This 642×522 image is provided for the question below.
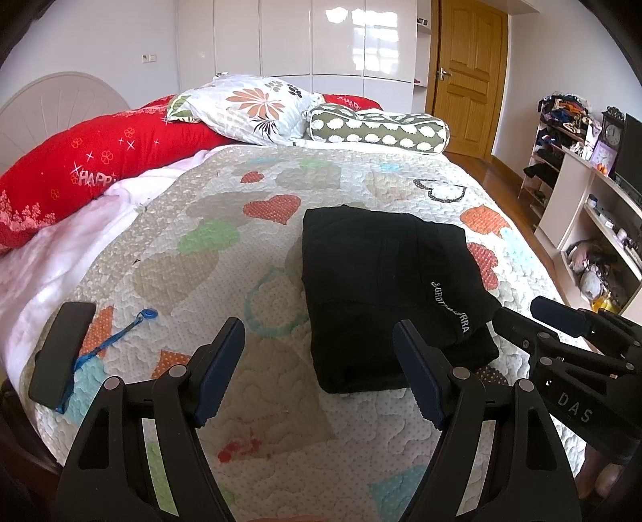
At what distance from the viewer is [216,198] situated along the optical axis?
404 mm

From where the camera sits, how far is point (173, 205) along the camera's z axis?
1.308 feet

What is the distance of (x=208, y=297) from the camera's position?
0.796ft

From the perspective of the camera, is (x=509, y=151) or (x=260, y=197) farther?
(x=509, y=151)

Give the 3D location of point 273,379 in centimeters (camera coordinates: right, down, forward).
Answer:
(-3.5, 9.3, 18.1)

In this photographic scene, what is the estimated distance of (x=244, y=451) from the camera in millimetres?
134

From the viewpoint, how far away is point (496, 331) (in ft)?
0.423

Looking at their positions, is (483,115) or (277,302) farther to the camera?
(483,115)

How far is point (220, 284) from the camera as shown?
0.837 feet

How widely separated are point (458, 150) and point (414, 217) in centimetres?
285.0

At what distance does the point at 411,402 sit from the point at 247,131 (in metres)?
0.684

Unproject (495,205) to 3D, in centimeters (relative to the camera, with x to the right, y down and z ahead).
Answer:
(36.1, -11.6, 40.1)

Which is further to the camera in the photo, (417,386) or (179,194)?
(179,194)

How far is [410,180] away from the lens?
1.453 feet

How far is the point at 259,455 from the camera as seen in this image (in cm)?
13.3

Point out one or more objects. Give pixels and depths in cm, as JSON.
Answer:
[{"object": "blue strap", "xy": [112, 337], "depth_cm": 19.1}, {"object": "pants", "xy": [385, 293], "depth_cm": 19.2}]

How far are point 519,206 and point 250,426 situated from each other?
229.0 cm

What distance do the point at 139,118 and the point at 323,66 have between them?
5.410ft
